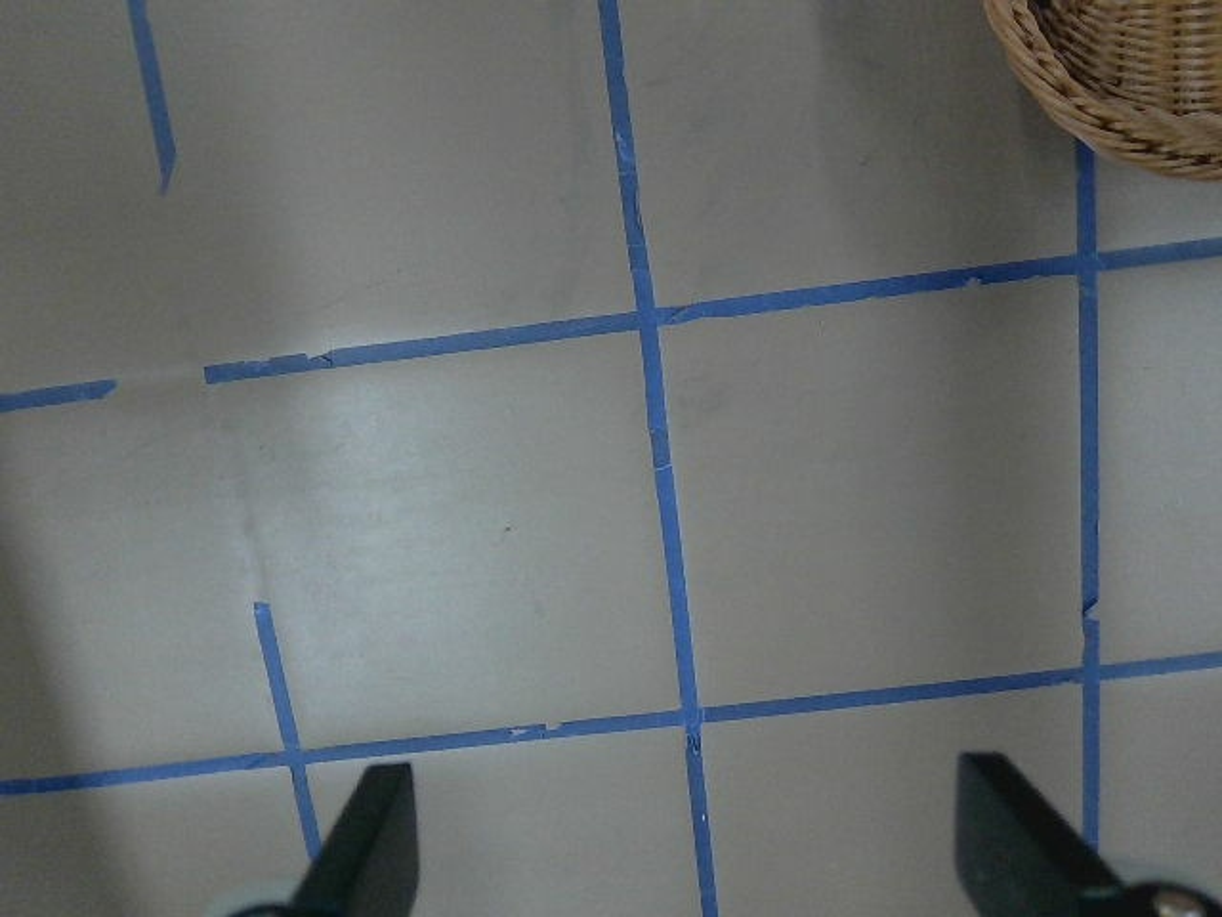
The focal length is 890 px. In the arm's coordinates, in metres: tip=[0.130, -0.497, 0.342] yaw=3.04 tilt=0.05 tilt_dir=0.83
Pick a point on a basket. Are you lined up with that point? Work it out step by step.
Basket: at (1127, 71)
Spot straight below the gripper: (654, 470)
Offset right in the picture: about 0.239 m
Offset up in the picture: about 0.201 m
Picture right, in the arm's axes = (cos(yaw), sin(yaw)) = (cos(3.04), sin(3.04)) = (-0.995, 0.101)
Picture up, in the arm's axes = (-sin(yaw), cos(yaw)) = (-0.101, -0.995)
Move = offset right * picture right + offset up * picture up = 0.239 * (-0.995, 0.101) + 0.201 * (-0.101, -0.995) = (-0.258, -0.176) m
New position = tip + move = (0.130, -0.497) + (-0.258, -0.176) = (-0.128, -0.673) m
Distance to move = sqrt((-0.258)^2 + (-0.176)^2) = 0.312 m
Lined up (within 0.02 m)? 0.312 >= 0.02, so no
